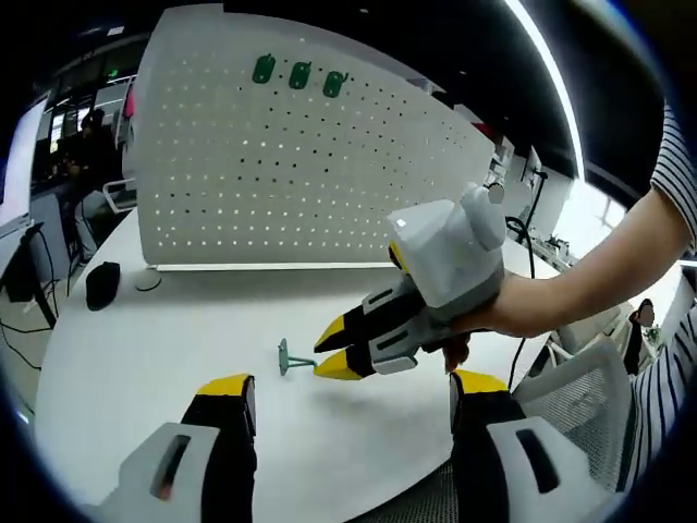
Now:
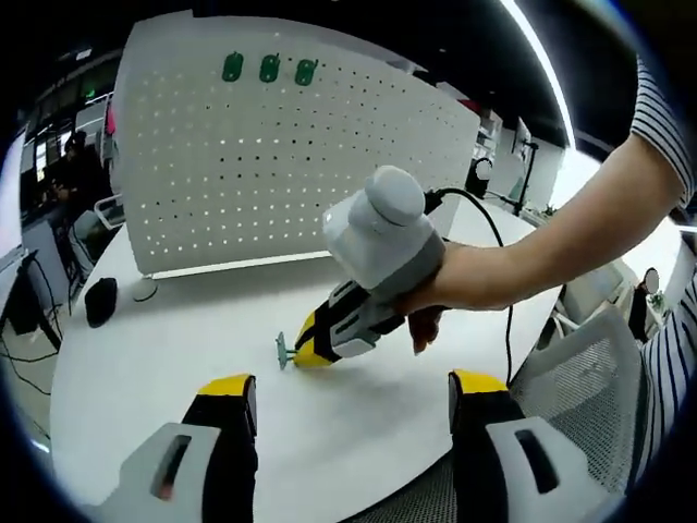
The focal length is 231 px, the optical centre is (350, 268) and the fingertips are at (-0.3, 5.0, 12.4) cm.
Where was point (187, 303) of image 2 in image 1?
[192, 299]
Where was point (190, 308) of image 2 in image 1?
[194, 305]
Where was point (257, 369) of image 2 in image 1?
[258, 374]
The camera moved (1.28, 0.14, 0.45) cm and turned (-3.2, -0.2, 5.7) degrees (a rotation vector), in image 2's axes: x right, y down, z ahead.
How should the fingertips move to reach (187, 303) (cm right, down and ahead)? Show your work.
Match in image 1: (192, 299)
Lens distortion: too large to triangulate
Depth by eye: about 26.6 cm
Right of the camera: about -23.0 cm
Down from the camera: about 5.0 cm
Offset = (right, down, depth) - fingertips = (-23.0, 5.0, 26.6) - (-0.3, 5.0, 12.4) = (-22.7, 0.0, 14.2) cm
Between the fingers? no
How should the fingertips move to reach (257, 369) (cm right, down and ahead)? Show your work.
Match in image 1: (258, 374)
Lens distortion: too large to triangulate
Depth by eye: about 21.5 cm
Right of the camera: about -9.9 cm
Down from the camera: about 10.8 cm
Offset = (right, down, depth) - fingertips = (-9.9, 10.8, 21.5) - (-0.3, 5.0, 12.4) = (-9.6, 5.8, 9.1) cm
Between the fingers? no
